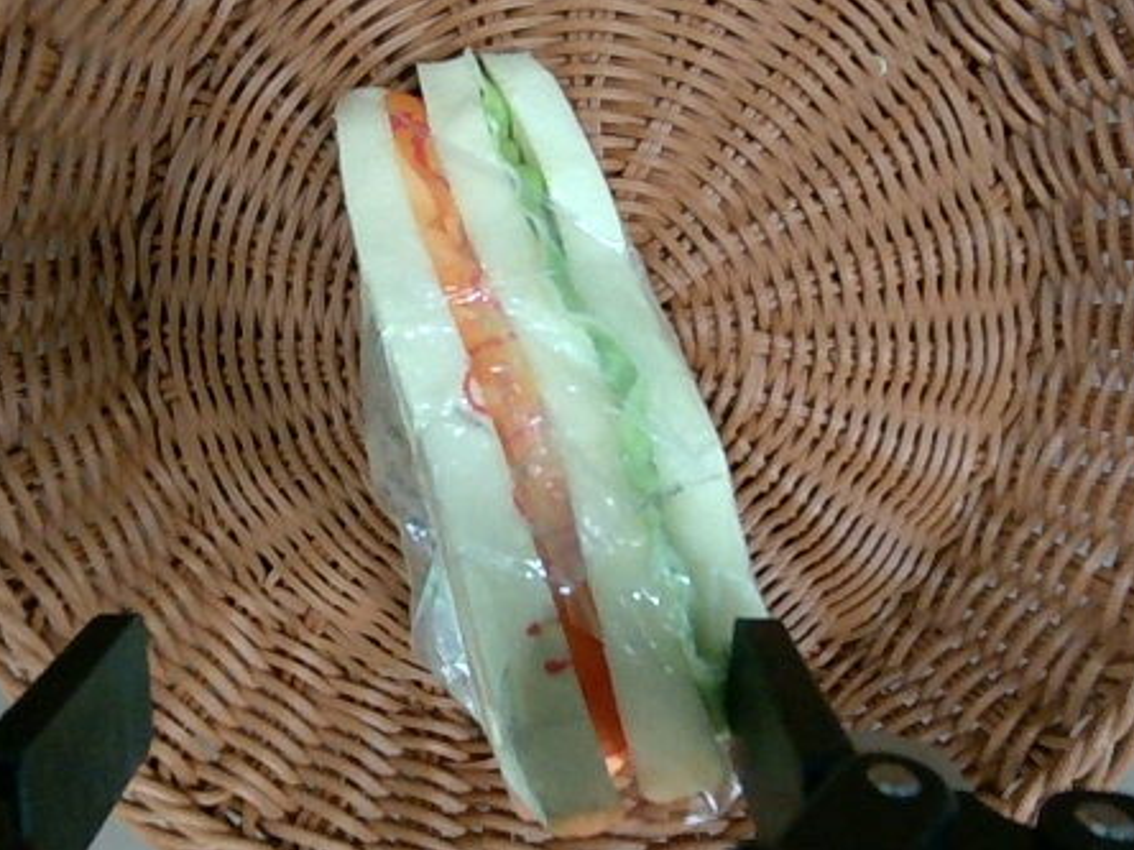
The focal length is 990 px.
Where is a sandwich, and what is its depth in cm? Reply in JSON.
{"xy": [560, 440], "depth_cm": 15.6}
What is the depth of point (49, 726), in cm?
11.7
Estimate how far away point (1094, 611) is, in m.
0.221
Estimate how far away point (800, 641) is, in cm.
25.5
